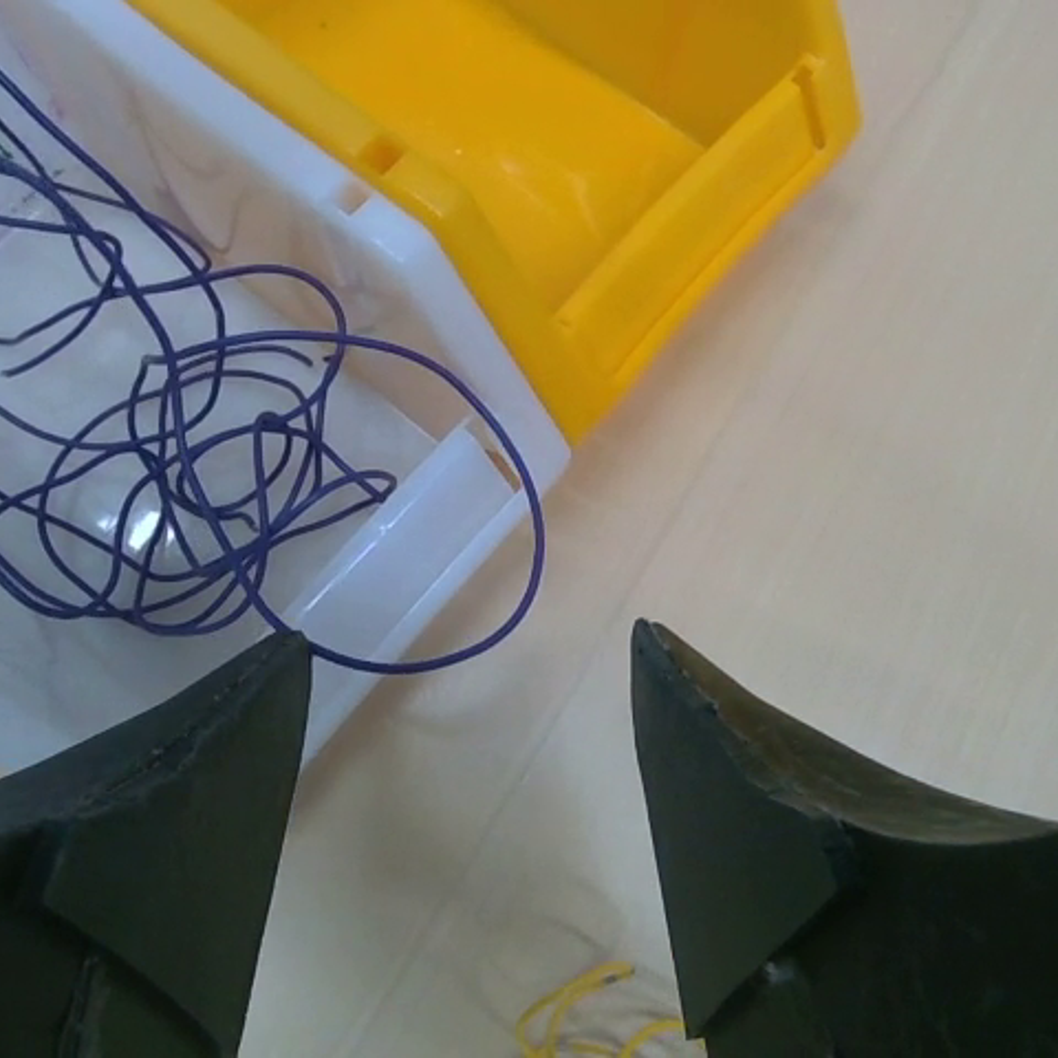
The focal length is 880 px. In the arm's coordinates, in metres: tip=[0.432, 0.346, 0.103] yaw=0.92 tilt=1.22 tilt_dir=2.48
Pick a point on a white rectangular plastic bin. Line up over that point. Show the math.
White rectangular plastic bin: at (5, 684)
Where the gripper would land: (477, 709)
Gap right in the picture ≈ -0.081 m
Gap up in the picture ≈ -0.005 m (measured in the arm's xy plane; from this camera angle, the point appears above the landing spot)
Picture right, in the arm's axes = (cos(yaw), sin(yaw)) = (cos(0.92), sin(0.92)) = (0.606, 0.796)
Picture up, in the arm's axes = (-sin(yaw), cos(yaw)) = (-0.796, 0.606)
Move = gap right × picture right + gap up × picture up = -0.081 × (0.606, 0.796) + (-0.005) × (-0.796, 0.606) = (-0.045, -0.068) m
Target = tip + move = (0.432, 0.346) + (-0.045, -0.068) = (0.387, 0.278) m
Length of the move = √((-0.045)² + (-0.068)²) = 0.082 m
Already lined up (within 0.02 m)? 0.082 ≥ 0.02, so no
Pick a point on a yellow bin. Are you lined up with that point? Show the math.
Yellow bin: at (594, 153)
Where the gripper would land: (477, 709)
Gap right in the picture ≈ 0.035 m
Gap up in the picture ≈ 0.156 m
Picture right, in the arm's axes = (cos(yaw), sin(yaw)) = (cos(0.92), sin(0.92)) = (0.606, 0.796)
Picture up, in the arm's axes = (-sin(yaw), cos(yaw)) = (-0.796, 0.606)
Move = gap right × picture right + gap up × picture up = 0.035 × (0.606, 0.796) + 0.156 × (-0.796, 0.606) = (-0.103, 0.122) m
Target = tip + move = (0.432, 0.346) + (-0.103, 0.122) = (0.329, 0.468) m
Length of the move = √((-0.103)² + 0.122²) = 0.160 m
Lined up (within 0.02 m)? 0.160 ≥ 0.02, so no
